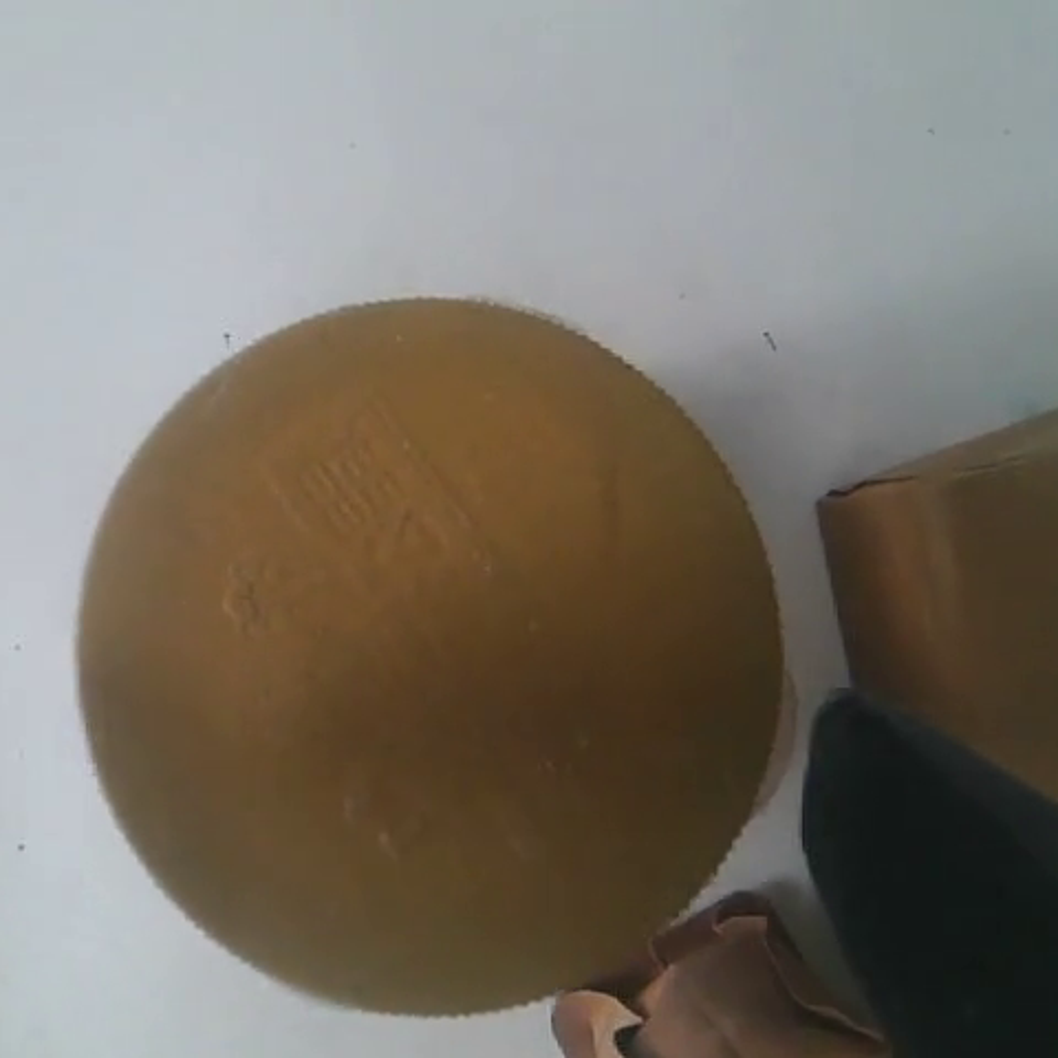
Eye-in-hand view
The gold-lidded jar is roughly 91mm across.
